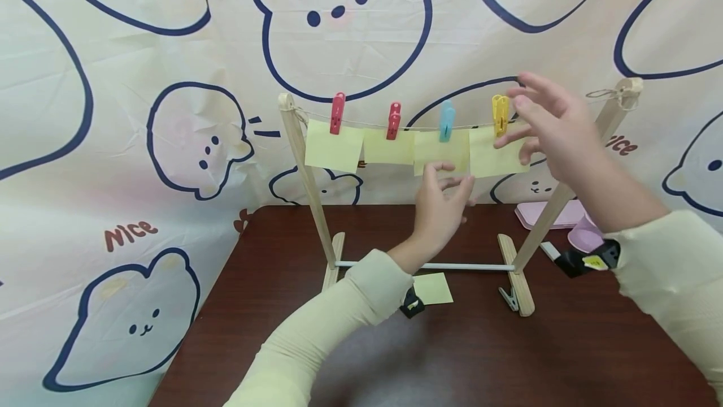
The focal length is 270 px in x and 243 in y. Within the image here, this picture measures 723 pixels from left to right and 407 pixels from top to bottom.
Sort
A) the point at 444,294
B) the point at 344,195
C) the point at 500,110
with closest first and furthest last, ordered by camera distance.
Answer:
the point at 500,110 → the point at 444,294 → the point at 344,195

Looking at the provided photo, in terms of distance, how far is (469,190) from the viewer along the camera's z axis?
34.7 cm

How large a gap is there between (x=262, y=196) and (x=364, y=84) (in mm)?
474

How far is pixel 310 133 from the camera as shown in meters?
0.36

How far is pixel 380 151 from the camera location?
0.39 m

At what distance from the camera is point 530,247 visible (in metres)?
0.54

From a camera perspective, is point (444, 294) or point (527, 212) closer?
point (444, 294)

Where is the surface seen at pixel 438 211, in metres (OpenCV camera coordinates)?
(0.086, 0.011, 0.332)

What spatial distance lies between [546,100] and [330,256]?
49.4cm

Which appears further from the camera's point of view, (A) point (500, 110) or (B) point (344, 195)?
(B) point (344, 195)

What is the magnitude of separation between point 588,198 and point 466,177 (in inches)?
5.14

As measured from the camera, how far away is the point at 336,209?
33.34 inches

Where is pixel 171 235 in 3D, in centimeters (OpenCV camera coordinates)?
(-37.0, 6.6, 50.8)

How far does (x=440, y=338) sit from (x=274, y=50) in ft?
2.15

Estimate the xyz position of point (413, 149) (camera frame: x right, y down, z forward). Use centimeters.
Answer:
(6.3, -8.4, 37.4)

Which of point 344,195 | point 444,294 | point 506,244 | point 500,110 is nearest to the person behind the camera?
point 500,110

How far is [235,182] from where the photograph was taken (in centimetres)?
67.8

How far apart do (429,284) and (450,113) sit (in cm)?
42.8

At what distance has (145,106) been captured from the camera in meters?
0.45

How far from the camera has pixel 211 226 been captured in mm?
617

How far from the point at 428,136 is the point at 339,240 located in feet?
1.42

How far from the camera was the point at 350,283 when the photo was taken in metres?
0.31
